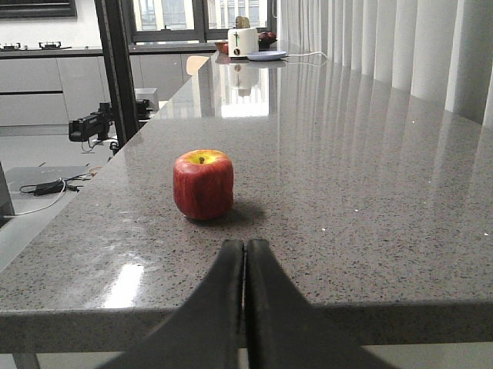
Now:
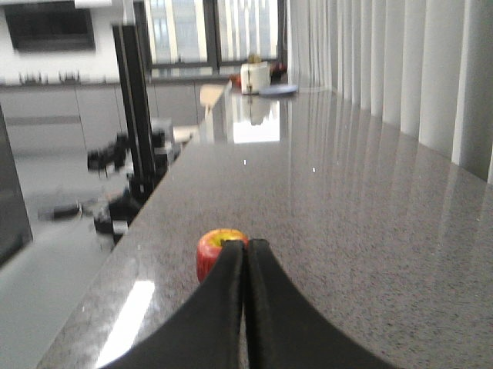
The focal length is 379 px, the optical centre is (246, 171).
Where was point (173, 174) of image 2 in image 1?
[155, 122]
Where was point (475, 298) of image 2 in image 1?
[476, 217]
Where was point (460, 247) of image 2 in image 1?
[457, 176]
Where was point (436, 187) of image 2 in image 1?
[430, 129]
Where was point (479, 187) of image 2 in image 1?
[474, 128]
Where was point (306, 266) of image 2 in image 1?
[296, 193]
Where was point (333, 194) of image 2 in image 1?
[323, 135]
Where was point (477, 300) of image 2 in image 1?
[479, 219]
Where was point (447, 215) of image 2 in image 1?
[442, 151]
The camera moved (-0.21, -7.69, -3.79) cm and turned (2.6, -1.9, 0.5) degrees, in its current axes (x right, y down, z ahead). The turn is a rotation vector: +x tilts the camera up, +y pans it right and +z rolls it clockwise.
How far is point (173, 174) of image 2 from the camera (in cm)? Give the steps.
In image 1: (155, 122)
Lens distortion: small
With the camera's turn undone = (155, 122) rotated by (-2.6, 1.9, -0.5) degrees = (168, 140)
Parallax in y = 140 - 174 = -34 px
Pixels from centre = 140 - 171 = -31 px
Depth = (focal length · move down - pixels from centre · move ahead) / parallax = (379 · (-7.69) - (-31) · (-3.79)) / (-34) = (-2914.51 - 117.49) / (-34) = -3032 / (-34) = 89.2 cm
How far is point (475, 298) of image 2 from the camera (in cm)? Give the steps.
In image 1: (476, 217)
Lens distortion: small
With the camera's turn undone = (476, 217) rotated by (-2.6, 1.9, -0.5) degrees = (496, 234)
Parallax in y = 234 - 298 = -64 px
Pixels from centre = 234 - 171 = 63 px
Depth = (focal length · move down - pixels from centre · move ahead) / parallax = (379 · (-7.69) - 63 · (-3.79)) / (-64) = (-2914.51 - (-238.77)) / (-64) = -2675.74 / (-64) = 41.8 cm
